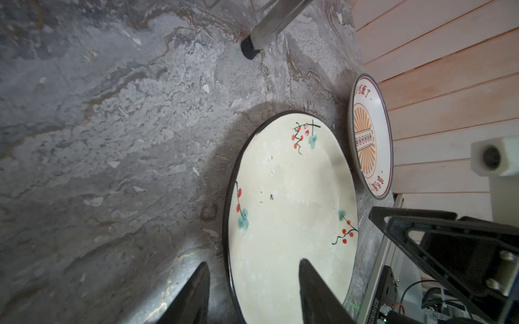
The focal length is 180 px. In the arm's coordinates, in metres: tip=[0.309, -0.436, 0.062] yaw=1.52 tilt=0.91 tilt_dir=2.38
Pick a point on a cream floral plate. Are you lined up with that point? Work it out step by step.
Cream floral plate: at (290, 211)
Going straight down, the gripper lands at: (230, 257)
Gap right in the picture ~ 0.076 m
Gap up in the picture ~ 0.024 m
Picture right, in the arm's axes = (cos(yaw), sin(yaw)) = (cos(1.52), sin(1.52)) = (0.051, 0.999)
Picture up, in the arm's axes = (-sin(yaw), cos(yaw)) = (-0.999, 0.051)
Move = gap right * picture right + gap up * picture up = 0.076 * (0.051, 0.999) + 0.024 * (-0.999, 0.051) = (-0.020, 0.077) m
New position = tip + move = (0.309, -0.436) + (-0.020, 0.077) = (0.289, -0.359) m
Length of the move = sqrt((-0.020)**2 + 0.077**2) = 0.080 m
Lined up (within 0.02 m)? 0.080 >= 0.02, so no
